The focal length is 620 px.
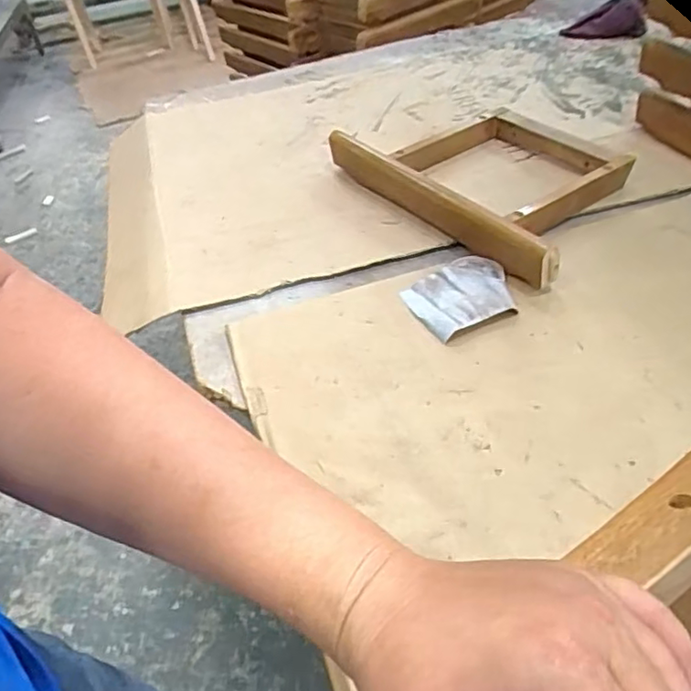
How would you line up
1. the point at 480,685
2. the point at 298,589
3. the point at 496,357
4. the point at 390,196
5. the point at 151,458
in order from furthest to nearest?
the point at 390,196, the point at 496,357, the point at 151,458, the point at 298,589, the point at 480,685

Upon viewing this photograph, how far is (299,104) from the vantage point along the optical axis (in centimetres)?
137.9

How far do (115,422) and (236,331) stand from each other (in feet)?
1.901

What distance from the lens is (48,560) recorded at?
1.334 metres

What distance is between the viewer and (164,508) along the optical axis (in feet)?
0.780

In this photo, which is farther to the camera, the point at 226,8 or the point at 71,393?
the point at 226,8

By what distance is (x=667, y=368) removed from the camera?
27.55 inches

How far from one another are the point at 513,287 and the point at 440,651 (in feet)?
2.239

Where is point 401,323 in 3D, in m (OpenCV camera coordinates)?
(0.073, -0.029, 0.802)

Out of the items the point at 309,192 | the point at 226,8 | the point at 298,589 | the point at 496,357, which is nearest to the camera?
the point at 298,589

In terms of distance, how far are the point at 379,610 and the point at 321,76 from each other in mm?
1427

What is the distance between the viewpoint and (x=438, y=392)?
708 mm

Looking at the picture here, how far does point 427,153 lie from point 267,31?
1.263 meters

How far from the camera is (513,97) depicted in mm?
1230

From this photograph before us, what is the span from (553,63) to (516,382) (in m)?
0.929

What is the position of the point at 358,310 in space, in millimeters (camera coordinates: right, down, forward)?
(18, -48, 831)

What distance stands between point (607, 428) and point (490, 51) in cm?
106.5

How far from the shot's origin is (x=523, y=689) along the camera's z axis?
0.174 meters

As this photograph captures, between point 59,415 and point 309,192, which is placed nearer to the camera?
point 59,415

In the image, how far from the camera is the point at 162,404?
259mm

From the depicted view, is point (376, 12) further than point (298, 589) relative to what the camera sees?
Yes

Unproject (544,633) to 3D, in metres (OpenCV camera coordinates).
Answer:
(0.058, 0.084, 0.180)

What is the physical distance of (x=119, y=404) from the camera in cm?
25.3
